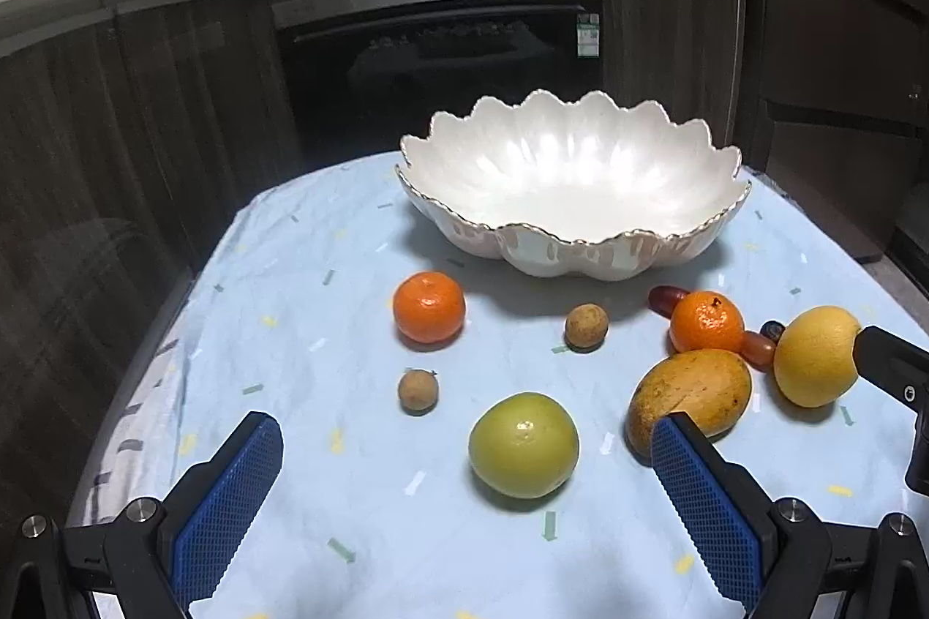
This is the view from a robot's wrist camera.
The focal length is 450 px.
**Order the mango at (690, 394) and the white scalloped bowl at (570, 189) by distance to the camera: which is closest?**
mango

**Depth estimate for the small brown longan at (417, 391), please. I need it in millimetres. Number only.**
230

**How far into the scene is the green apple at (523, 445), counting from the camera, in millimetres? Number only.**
172

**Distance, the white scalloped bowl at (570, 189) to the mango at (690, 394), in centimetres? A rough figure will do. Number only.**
27

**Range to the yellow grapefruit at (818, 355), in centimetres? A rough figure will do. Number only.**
18

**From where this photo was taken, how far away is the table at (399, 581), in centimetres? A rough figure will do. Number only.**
16

